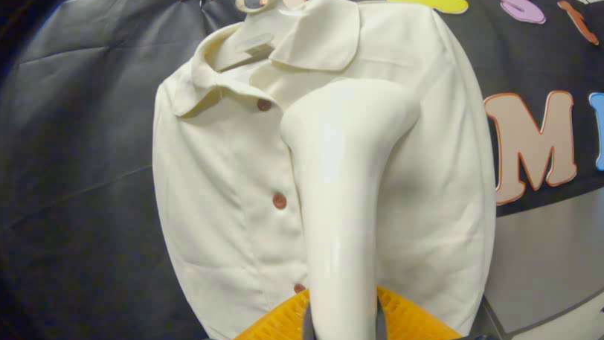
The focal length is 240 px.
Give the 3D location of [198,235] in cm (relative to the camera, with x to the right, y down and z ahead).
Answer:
(-12.2, 8.2, 25.4)

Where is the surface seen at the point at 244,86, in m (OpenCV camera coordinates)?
(-0.057, -0.090, 0.215)

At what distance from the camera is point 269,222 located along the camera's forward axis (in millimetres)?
224

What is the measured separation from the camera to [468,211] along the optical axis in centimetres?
16.1

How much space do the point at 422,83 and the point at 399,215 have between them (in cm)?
12.9

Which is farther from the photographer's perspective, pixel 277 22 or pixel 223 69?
pixel 223 69

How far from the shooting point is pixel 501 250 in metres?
0.256

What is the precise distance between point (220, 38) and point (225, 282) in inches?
13.40

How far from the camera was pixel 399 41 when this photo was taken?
0.183 meters

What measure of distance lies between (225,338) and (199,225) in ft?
0.648

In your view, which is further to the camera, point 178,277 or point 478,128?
point 178,277

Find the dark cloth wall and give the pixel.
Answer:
(74, 170)

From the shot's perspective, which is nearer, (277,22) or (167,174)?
(277,22)

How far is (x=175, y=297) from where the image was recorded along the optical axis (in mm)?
399

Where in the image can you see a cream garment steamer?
[346,207]

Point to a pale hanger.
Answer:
[273, 1]

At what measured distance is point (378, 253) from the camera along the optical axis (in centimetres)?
18.8

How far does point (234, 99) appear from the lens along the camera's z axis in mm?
232

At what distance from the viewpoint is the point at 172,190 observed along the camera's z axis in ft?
0.871

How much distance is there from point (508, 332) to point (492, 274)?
0.384 ft

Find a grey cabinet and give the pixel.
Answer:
(565, 259)

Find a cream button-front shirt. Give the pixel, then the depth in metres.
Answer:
(223,192), 0.243 metres
